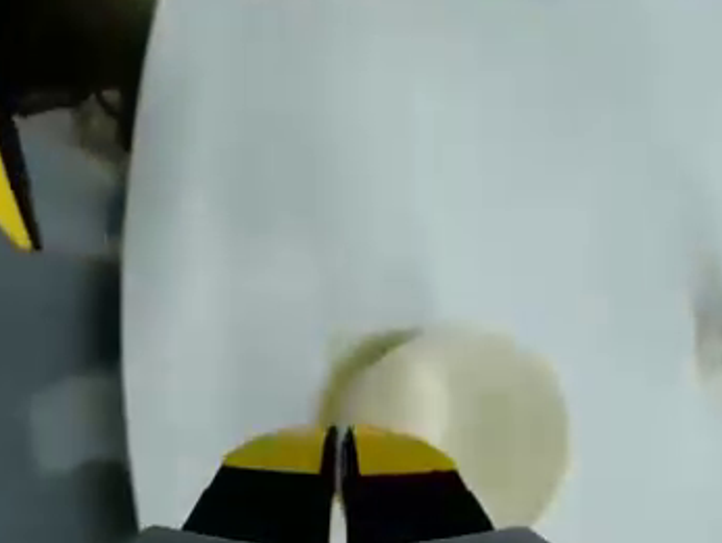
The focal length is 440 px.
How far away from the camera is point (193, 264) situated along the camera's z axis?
0.859ft

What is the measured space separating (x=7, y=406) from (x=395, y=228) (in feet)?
0.892

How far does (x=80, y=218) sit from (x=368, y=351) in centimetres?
20.9

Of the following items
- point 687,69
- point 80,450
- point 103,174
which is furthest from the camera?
point 687,69

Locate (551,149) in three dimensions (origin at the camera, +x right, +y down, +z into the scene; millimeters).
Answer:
(139, -85, 290)

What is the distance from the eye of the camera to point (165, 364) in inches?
9.72

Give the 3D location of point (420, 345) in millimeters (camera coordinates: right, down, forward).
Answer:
(35, 44, 256)

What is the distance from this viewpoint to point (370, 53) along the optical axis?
30.4 cm

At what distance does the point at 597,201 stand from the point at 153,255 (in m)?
0.306

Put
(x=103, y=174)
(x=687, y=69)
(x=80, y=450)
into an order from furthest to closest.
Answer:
(x=687, y=69) > (x=103, y=174) > (x=80, y=450)

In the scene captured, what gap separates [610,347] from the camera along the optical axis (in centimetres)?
25.8

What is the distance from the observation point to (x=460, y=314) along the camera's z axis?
0.855 ft

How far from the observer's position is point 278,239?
0.268 meters

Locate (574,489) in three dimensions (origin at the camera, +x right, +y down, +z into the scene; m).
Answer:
(0.138, 0.143, 0.236)

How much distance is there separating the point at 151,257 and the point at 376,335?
0.493 feet

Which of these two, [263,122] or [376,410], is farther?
[263,122]

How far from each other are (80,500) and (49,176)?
22.0 cm

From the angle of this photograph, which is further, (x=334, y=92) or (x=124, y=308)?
(x=334, y=92)

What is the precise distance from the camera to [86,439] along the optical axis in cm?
24.1

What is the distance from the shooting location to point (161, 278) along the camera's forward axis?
259mm

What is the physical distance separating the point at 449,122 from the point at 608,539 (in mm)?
316

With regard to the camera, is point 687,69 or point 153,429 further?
point 687,69

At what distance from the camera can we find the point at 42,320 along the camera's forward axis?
228mm
